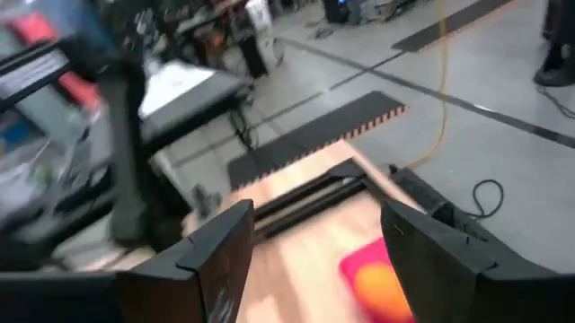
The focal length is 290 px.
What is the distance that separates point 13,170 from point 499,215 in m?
1.79

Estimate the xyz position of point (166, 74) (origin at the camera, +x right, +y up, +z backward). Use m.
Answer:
(-0.450, 0.326, -1.040)

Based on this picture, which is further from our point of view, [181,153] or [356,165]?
[181,153]

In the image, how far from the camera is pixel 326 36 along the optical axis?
14.354 feet

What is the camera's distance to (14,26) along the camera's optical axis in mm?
701

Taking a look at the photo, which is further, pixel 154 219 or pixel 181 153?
pixel 181 153

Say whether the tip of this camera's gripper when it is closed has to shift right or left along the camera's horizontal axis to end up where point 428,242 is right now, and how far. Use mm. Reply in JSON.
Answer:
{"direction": "right", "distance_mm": 24}

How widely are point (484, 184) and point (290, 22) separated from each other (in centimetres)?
481.1

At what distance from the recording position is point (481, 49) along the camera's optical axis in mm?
2531

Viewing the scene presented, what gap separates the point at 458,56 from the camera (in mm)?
2552

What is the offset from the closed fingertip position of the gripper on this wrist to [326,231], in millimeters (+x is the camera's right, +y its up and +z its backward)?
(47, -93, -383)

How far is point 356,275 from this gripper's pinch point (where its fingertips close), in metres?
0.27

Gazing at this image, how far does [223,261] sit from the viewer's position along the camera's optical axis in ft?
0.24

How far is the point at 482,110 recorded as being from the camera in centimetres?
189.8

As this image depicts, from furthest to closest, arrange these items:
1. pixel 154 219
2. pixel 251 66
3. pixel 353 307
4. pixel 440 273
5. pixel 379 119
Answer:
1. pixel 251 66
2. pixel 379 119
3. pixel 154 219
4. pixel 353 307
5. pixel 440 273

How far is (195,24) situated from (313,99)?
61.35 inches

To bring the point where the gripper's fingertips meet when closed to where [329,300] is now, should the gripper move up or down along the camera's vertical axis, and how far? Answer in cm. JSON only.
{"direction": "down", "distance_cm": 16.6}

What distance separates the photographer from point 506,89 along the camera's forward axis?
1990 mm

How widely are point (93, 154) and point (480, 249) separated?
0.89 m

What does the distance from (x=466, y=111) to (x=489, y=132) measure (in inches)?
10.72

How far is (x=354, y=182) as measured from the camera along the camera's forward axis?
534mm

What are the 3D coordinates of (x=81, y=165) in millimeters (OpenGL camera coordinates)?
(-591, 1, -810)

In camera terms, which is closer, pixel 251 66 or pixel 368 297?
pixel 368 297

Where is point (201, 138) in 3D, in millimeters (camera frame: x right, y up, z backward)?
(-946, 285, -3042)

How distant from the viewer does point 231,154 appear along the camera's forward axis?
255.1 cm

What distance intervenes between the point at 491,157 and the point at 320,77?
207.7 centimetres

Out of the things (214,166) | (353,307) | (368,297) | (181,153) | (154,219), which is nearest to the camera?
(368,297)
